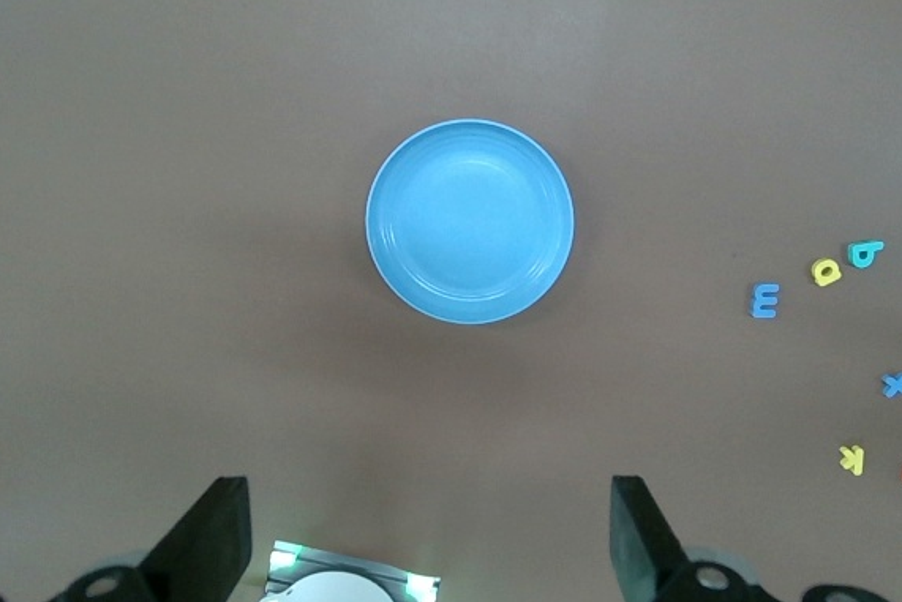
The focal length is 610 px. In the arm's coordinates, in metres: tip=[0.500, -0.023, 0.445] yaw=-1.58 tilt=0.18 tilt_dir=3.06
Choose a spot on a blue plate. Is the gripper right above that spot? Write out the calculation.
Blue plate: at (471, 215)
Where the gripper would land: (465, 200)
Gap right in the image ≈ 0.006 m
Gap up in the image ≈ -0.014 m
Image right, in the arm's axes = (cos(yaw), sin(yaw)) = (cos(-1.58), sin(-1.58)) = (-0.009, -1.000)
Image up, in the arm's axes = (-sin(yaw), cos(yaw)) = (1.000, -0.009)
Move = gap right × image right + gap up × image up = 0.006 × (-0.009, -1.000) + (-0.014) × (1.000, -0.009) = (-0.014, -0.006) m
New position = tip + move = (0.500, -0.023) + (-0.014, -0.006) = (0.486, -0.029) m
Distance to move = √((-0.014)² + (-0.006)²) = 0.015 m
Lined up (within 0.02 m)? 0.015 < 0.02, so yes
